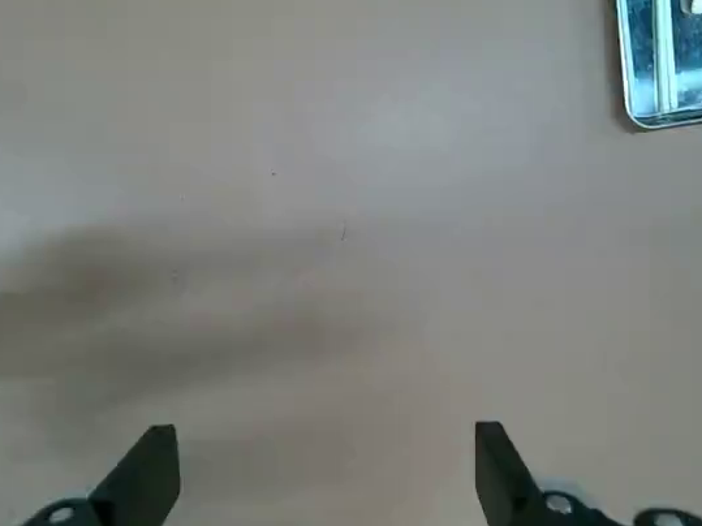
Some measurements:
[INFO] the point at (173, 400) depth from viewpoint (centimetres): 58.5
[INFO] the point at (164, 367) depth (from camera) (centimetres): 57.9
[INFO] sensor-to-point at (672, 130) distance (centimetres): 52.0
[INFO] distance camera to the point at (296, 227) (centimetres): 54.8
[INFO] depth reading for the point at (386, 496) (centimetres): 59.7
